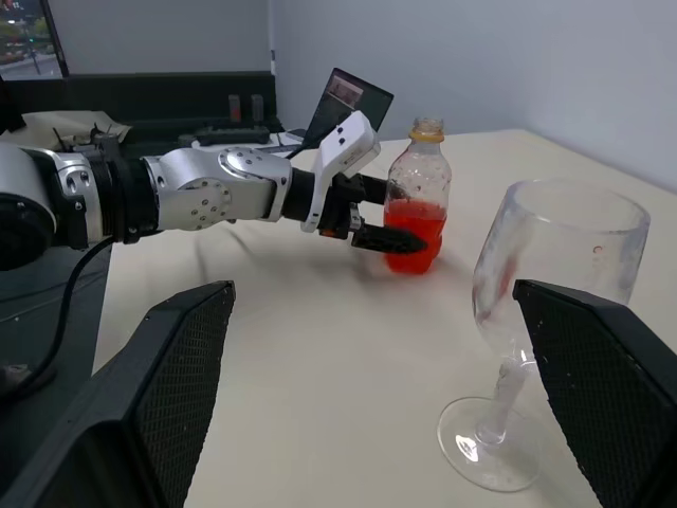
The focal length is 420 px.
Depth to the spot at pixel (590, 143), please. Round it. About 0.72 m.
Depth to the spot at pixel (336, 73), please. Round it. About 1.06 m.
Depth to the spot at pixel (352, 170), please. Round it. About 0.35 m.
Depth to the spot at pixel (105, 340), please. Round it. About 0.33 m.
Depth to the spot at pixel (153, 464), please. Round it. About 0.06 m.
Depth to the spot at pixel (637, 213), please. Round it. About 0.18 m.
